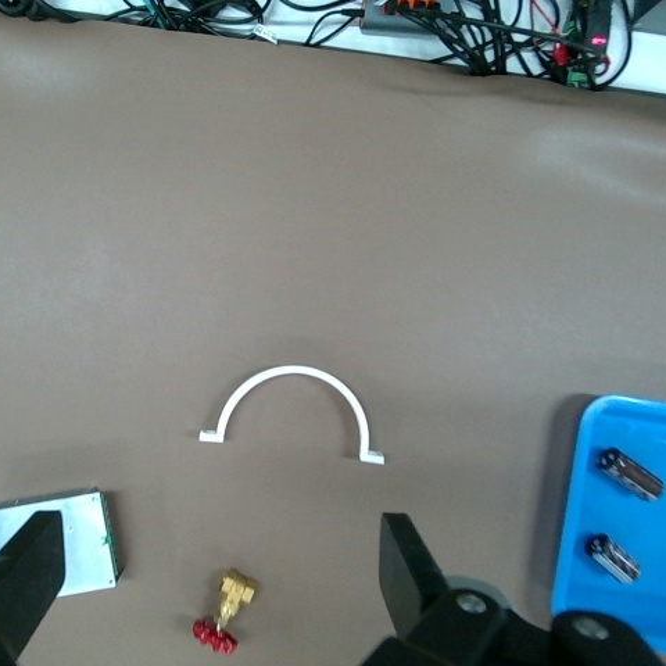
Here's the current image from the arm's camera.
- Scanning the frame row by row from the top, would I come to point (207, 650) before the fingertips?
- No.
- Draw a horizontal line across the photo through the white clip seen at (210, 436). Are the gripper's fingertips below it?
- Yes.
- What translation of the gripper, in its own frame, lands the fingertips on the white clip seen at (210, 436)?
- Shift 3.8 cm left, 7.6 cm down and 39.9 cm forward.
